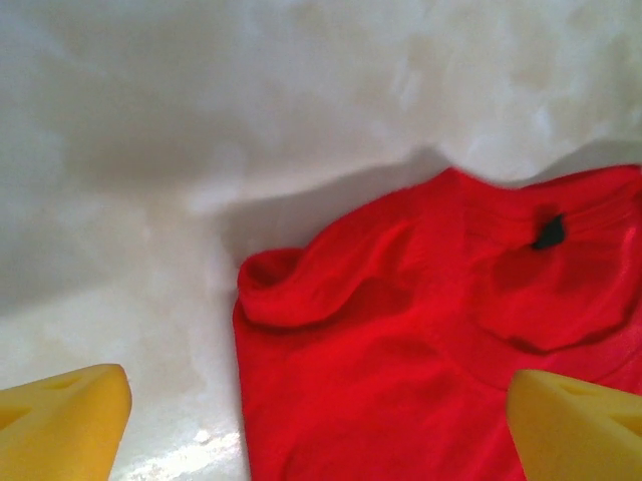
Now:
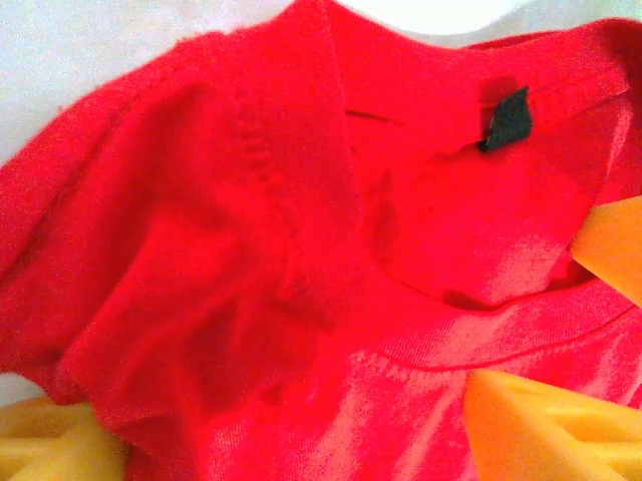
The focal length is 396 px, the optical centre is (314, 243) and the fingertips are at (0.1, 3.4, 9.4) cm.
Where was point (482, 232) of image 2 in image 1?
[533, 301]
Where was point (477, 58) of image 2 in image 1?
[534, 194]
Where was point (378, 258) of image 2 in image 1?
[470, 313]
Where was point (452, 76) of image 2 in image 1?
[519, 205]
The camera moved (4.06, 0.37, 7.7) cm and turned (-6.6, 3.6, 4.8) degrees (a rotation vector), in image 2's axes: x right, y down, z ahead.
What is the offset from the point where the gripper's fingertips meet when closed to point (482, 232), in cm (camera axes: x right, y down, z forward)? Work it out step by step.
In image 1: (533, 301)
Lens distortion: too large to triangulate
Depth by eye ≈ 11.2 cm
Right of the camera = (x − centre x) × depth ÷ focal length = (482 − 314) × 11.2 ÷ 396 = 4.8 cm
Down from the camera = (y − centre y) × depth ÷ focal length = (232 − 243) × 11.2 ÷ 396 = -0.3 cm
Offset = (right, down, depth) − fingertips = (4.8, -0.3, 11.2) − (0.1, 3.4, 9.4) = (4.7, -3.7, 1.8) cm
If I closed now, would that point be between the fingertips? no
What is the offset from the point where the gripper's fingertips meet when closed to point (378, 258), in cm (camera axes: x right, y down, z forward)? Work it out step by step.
In image 1: (470, 313)
Lens distortion: small
Without the rotation = (470, 313) rotated by (6.6, -3.6, -4.8) degrees = (444, 254)
Disparity in x = 444 − 378 = 66 px
Pixels from centre = 444 − 314 = 130 px
Depth = (focal length × move right − pixels from centre × move ahead) ÷ disparity = (396 × 4.06 − 130 × 7.7) ÷ 66 = (1607.76 − 1001) ÷ 66 = 606.76 ÷ 66 = 9.2 cm
Right of the camera = (x − centre x) × depth ÷ focal length = (378 − 314) × 9.2 ÷ 396 = 1.5 cm
Down from the camera = (y − centre y) × depth ÷ focal length = (258 − 243) × 9.2 ÷ 396 = 0.3 cm
Offset = (right, down, depth) − fingertips = (1.5, 0.3, 9.2) − (0.1, 3.4, 9.4) = (1.4, -3.1, -0.2) cm
If I closed now, would that point be between the fingertips? no
